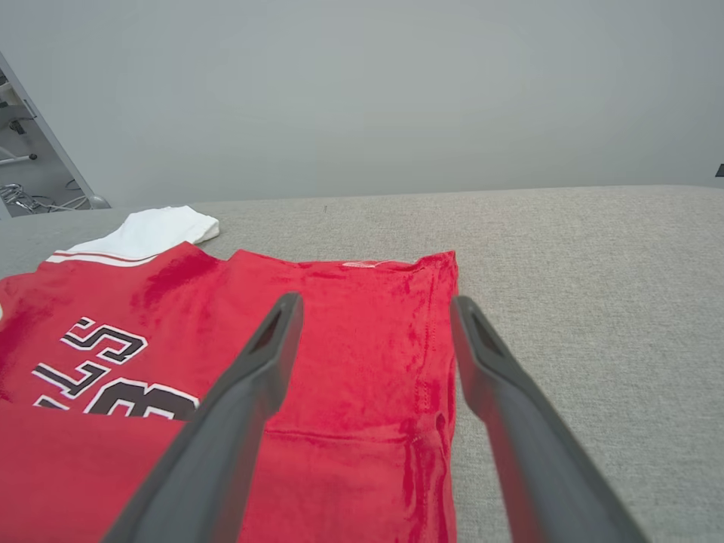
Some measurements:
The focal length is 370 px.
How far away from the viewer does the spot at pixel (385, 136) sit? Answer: 562 millimetres
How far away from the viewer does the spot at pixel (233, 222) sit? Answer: 397 millimetres
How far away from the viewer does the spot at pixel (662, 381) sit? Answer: 202 millimetres
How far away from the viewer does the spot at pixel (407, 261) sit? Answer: 303 millimetres
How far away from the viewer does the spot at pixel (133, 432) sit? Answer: 210 millimetres
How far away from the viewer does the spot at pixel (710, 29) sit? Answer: 389 millimetres
